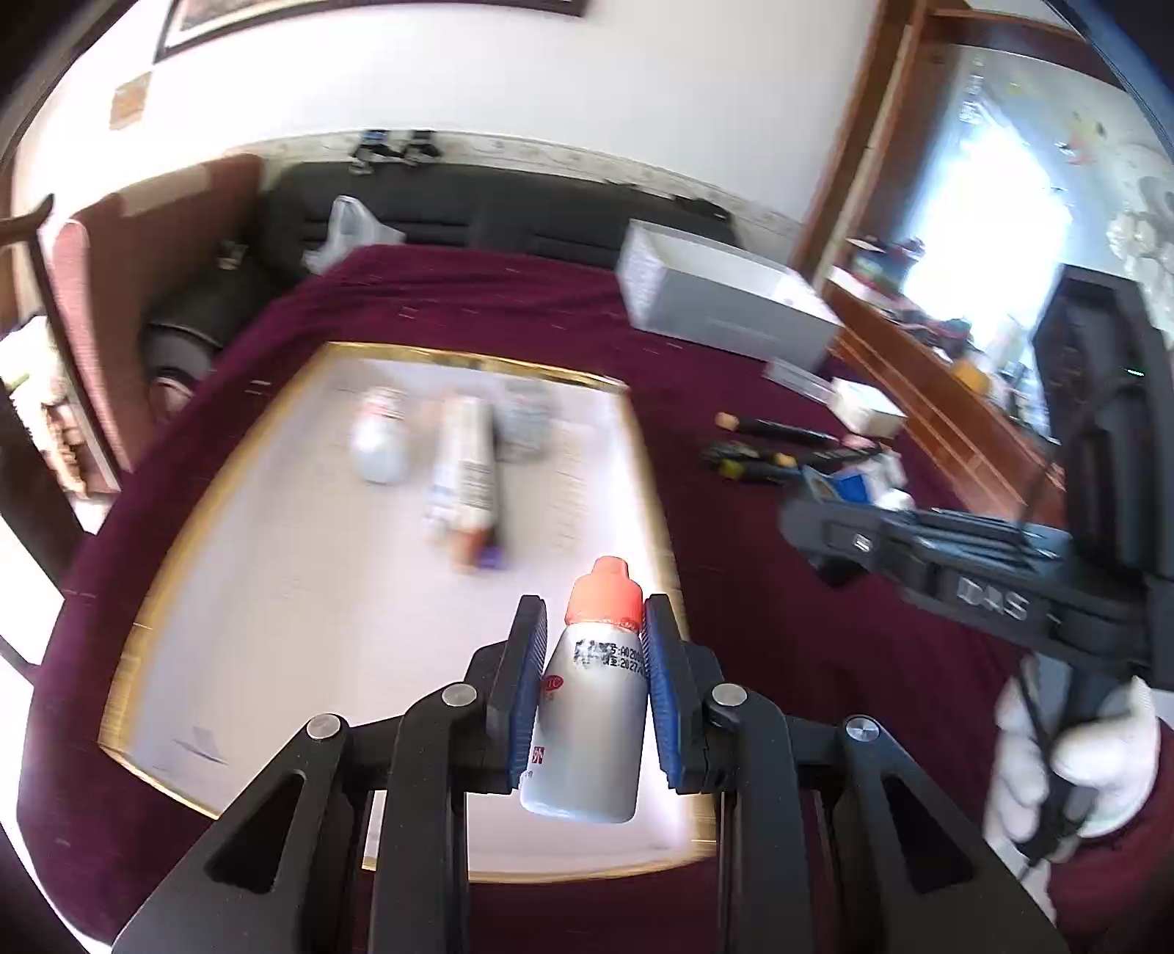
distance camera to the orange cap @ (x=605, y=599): 110 millimetres
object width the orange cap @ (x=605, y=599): 18 millimetres
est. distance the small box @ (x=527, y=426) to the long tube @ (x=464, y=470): 62 millimetres
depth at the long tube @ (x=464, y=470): 232 millimetres
